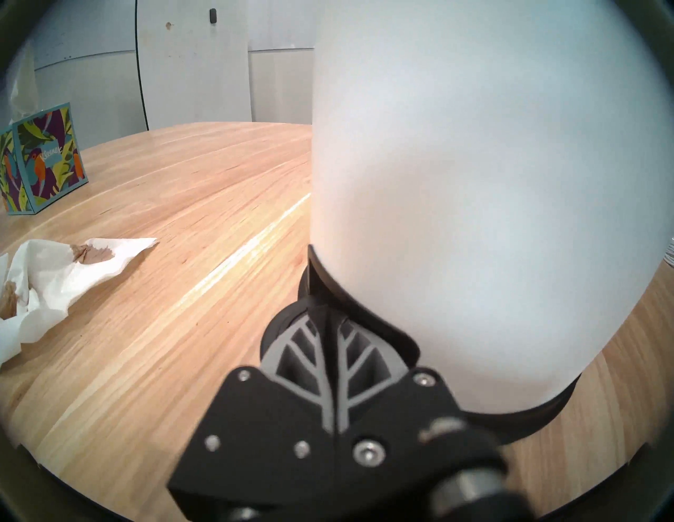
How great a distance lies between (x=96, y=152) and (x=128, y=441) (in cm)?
74.1

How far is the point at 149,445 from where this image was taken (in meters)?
0.083

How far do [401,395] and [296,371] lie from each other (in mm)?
36

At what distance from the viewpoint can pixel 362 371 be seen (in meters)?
0.080

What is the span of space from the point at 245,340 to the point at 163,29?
238.3cm

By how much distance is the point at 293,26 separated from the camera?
2158mm

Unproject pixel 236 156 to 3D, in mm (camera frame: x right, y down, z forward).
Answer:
(-175, -175, 445)

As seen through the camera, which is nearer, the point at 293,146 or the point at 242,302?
the point at 242,302

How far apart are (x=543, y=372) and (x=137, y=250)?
25.4cm

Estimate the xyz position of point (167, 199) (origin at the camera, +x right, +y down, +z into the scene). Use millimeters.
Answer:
(-191, -62, 277)

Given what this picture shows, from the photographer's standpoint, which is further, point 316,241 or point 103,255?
point 103,255

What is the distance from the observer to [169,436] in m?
0.088

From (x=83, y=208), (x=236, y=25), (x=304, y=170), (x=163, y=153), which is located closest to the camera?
(x=83, y=208)

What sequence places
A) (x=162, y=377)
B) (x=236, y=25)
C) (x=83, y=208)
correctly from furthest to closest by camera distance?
(x=236, y=25) → (x=83, y=208) → (x=162, y=377)

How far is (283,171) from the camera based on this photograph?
0.380 metres

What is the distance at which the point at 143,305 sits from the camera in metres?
0.145

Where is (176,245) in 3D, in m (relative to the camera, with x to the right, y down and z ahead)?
(-0.130, -0.007, 0.202)

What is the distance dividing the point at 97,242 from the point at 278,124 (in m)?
0.762

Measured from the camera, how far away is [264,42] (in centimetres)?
231.4

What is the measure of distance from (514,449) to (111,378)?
0.188m

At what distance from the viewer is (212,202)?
276 mm

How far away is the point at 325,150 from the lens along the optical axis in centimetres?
9.6

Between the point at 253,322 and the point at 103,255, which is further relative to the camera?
the point at 103,255
